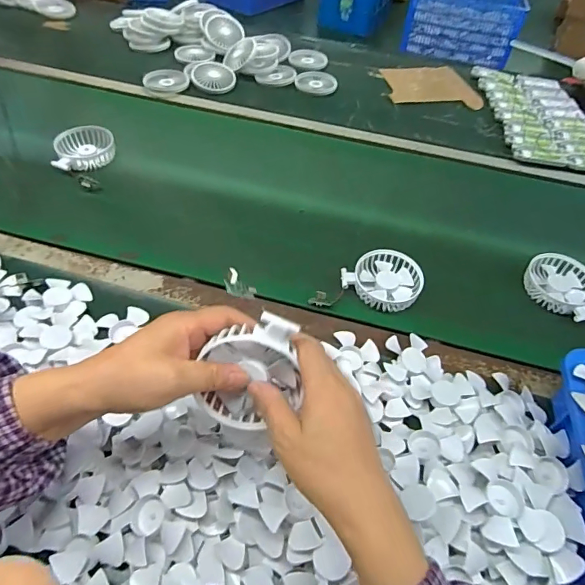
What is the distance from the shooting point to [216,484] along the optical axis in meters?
0.42

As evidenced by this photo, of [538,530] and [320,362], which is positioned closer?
[320,362]

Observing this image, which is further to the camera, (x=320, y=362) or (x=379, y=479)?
(x=320, y=362)

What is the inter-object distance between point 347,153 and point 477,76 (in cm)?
49.7

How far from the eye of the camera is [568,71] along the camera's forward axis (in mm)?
990

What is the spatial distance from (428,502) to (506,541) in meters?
0.07

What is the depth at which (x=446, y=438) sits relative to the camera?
456 mm

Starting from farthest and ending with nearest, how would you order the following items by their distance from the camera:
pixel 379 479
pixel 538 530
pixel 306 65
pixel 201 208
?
pixel 306 65 → pixel 201 208 → pixel 538 530 → pixel 379 479

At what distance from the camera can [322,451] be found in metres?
0.29

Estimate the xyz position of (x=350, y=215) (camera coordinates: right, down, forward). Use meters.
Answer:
(0.093, -0.124, 0.710)

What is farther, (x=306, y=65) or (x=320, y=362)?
(x=306, y=65)

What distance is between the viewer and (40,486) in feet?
1.18

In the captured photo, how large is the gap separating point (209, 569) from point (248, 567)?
0.107 ft

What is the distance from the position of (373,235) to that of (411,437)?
32.2 centimetres

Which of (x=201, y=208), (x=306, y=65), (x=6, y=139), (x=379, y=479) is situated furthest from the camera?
(x=306, y=65)

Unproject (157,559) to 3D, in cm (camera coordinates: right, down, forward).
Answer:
(-11.2, 22.2, 39.3)

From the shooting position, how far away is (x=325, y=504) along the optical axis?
0.941 feet

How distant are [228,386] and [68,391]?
109 millimetres

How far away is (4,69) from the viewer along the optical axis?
96.0 centimetres

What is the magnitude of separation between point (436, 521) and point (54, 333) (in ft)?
1.43

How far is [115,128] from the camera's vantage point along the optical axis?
85.0 cm

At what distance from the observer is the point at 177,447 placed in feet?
1.38

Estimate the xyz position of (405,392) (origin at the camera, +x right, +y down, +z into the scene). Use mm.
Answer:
(125, 108, 497)
